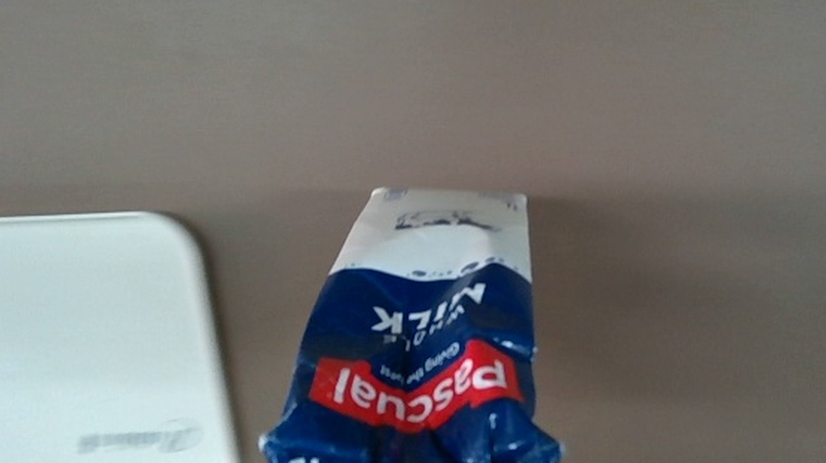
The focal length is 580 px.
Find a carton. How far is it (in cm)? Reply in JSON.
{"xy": [419, 343], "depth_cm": 13.8}
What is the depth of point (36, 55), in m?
0.34
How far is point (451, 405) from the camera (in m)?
0.12
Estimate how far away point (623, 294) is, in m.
0.39
